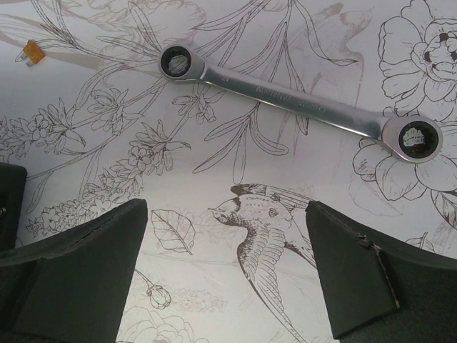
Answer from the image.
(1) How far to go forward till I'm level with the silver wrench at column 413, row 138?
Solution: 3.1 inches
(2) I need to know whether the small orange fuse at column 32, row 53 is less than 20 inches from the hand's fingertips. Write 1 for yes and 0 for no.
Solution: 1
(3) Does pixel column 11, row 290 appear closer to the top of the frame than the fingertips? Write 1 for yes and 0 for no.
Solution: 0
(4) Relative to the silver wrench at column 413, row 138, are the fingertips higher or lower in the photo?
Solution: lower
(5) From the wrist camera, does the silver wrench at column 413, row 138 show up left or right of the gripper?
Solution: right
